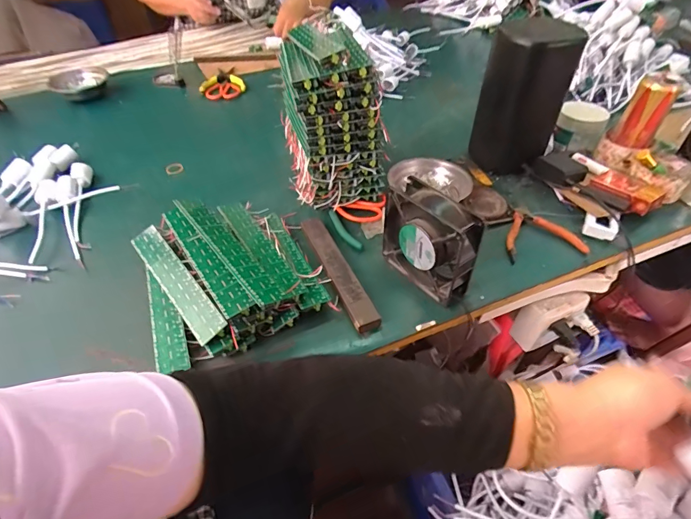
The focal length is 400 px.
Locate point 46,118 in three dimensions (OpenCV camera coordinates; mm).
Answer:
(-672, -314, 897)

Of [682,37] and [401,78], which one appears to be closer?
[401,78]

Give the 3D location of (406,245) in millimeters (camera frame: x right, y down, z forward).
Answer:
(76, -17, 497)

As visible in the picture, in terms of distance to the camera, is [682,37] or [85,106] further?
[682,37]

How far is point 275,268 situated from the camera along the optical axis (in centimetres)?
48.8

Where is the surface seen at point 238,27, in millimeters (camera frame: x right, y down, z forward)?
(-337, -725, 1271)

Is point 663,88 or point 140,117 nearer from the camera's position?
point 663,88

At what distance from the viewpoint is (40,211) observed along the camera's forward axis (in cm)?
63.6

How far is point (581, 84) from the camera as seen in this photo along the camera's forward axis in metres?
0.935

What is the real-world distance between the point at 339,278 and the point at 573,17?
1.009m

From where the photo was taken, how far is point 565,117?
72.3 cm

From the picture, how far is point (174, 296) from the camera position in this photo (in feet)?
1.536

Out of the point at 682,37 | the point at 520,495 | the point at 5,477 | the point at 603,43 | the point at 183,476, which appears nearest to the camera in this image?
the point at 5,477

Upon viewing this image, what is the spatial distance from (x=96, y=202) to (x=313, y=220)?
0.370 m

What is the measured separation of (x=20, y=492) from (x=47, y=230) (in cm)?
58.5

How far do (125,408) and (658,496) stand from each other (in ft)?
1.402

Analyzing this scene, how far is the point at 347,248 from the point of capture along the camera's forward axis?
59.1 centimetres

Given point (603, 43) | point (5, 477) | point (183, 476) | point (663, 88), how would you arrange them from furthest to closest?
point (603, 43), point (663, 88), point (183, 476), point (5, 477)

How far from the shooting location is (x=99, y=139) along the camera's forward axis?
93.5 centimetres

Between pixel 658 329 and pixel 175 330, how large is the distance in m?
1.249

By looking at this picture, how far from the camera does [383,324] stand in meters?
0.491

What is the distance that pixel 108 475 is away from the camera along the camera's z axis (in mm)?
175

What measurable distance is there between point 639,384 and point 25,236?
0.797 metres
